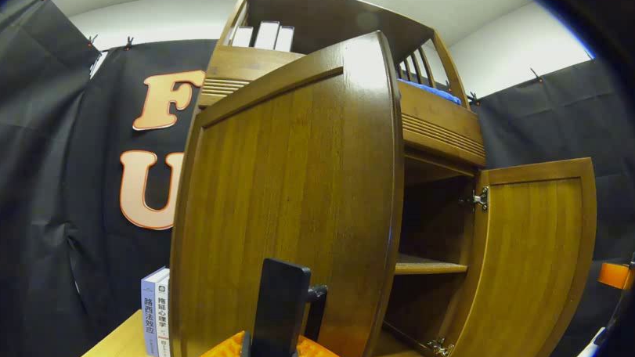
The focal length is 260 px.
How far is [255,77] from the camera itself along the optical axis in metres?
0.35

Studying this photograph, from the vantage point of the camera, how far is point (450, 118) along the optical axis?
456 millimetres

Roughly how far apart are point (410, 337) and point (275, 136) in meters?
0.66

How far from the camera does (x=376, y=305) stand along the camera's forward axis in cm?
11.7

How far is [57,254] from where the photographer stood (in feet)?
1.61

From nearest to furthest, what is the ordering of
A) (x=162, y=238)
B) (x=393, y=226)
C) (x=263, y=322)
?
1. (x=263, y=322)
2. (x=393, y=226)
3. (x=162, y=238)

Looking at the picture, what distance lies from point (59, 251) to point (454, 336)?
49.60 inches

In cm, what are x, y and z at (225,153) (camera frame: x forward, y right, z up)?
(27.0, -10.3, 3.4)

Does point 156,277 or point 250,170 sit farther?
point 156,277

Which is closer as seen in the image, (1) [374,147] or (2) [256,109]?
(1) [374,147]

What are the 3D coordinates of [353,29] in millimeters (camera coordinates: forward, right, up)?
(706, 151, 575)

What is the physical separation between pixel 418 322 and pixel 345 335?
561mm

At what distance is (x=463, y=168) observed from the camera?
0.46 m

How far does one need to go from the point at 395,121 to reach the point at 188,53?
43.95 inches

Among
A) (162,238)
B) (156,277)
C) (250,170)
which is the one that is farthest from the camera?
(162,238)

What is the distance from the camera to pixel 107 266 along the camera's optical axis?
0.69 metres

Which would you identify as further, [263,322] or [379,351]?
[379,351]

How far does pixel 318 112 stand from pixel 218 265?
0.638 ft

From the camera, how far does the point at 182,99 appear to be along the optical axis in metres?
0.82

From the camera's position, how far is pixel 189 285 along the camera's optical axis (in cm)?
25.7

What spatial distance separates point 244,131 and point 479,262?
19.52 inches

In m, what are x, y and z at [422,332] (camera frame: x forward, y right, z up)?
(0.482, 0.293, -0.415)

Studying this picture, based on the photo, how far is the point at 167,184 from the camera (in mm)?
766
